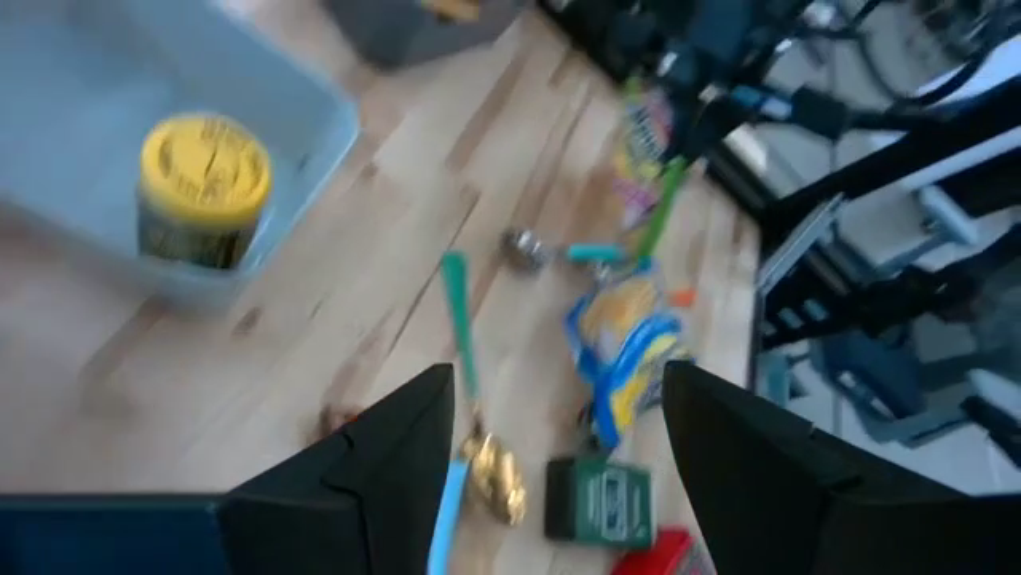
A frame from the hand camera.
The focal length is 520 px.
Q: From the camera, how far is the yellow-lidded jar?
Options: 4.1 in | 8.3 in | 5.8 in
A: 8.3 in
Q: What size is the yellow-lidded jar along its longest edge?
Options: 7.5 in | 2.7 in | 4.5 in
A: 2.7 in
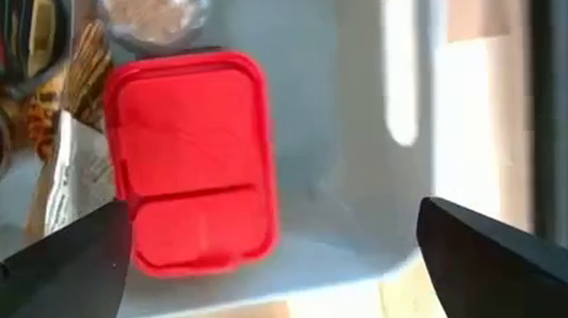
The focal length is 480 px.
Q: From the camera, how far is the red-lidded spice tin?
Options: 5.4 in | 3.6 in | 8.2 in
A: 5.4 in
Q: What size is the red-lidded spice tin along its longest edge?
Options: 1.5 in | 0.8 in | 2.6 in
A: 2.6 in
